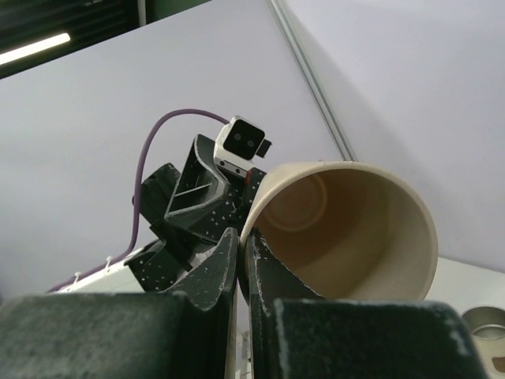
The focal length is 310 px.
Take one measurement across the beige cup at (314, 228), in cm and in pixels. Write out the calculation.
Physical size ≈ 8.2 cm
Opposite edges: (245, 226), (436, 233)
Apparent size = sqrt((436 - 245)^2 + (233 - 226)^2) = 191 px
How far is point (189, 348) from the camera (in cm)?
3.5
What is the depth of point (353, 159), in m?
0.972
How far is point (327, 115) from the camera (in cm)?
95.3
